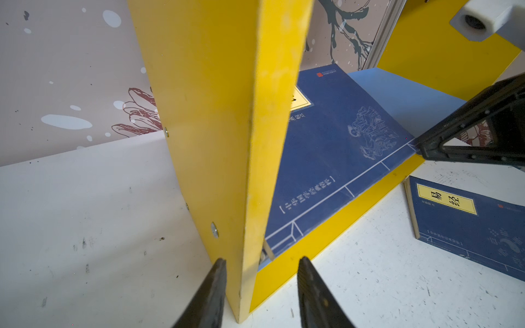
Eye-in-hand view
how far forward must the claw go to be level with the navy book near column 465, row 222 ~17.3 centimeters
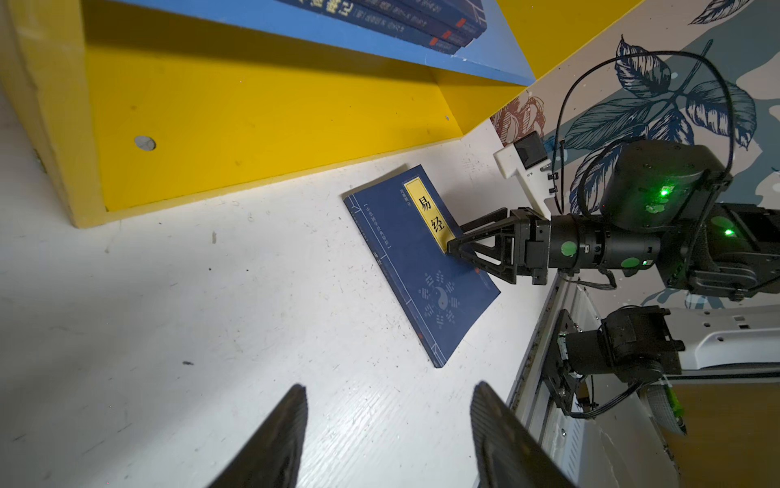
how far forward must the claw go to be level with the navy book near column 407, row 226 ~22.0 centimeters
